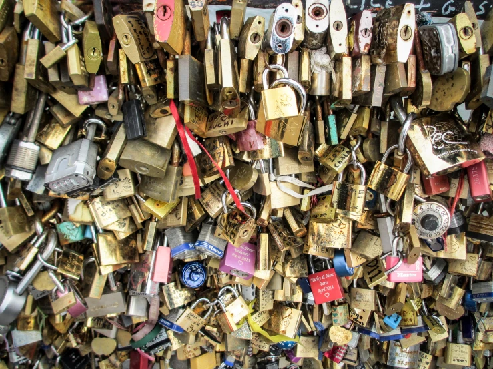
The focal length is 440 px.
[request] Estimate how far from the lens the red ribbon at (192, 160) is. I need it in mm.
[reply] I'd say 497 mm.
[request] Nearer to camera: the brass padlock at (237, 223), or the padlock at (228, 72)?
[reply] That would be the padlock.
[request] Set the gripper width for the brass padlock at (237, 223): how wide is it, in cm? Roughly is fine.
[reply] Best guess: 5 cm.
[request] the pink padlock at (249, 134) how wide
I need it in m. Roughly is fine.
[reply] 0.03 m, roughly.
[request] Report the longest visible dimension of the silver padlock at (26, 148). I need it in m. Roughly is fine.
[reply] It's about 0.10 m long.
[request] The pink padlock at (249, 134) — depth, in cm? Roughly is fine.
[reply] It's roughly 49 cm from the lens.
